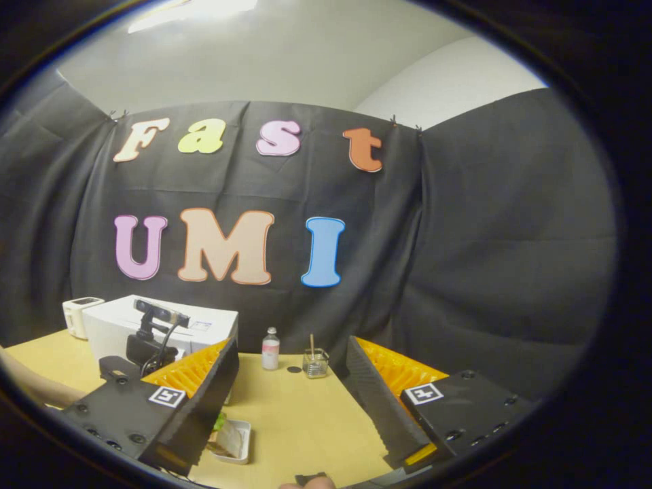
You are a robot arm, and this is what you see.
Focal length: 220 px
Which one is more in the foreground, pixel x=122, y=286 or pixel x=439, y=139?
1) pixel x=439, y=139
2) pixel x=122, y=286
2
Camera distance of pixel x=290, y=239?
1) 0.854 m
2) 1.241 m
1
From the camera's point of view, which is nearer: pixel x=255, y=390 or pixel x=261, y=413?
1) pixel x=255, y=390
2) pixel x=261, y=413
2
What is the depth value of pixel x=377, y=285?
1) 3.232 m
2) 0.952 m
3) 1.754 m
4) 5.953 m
2
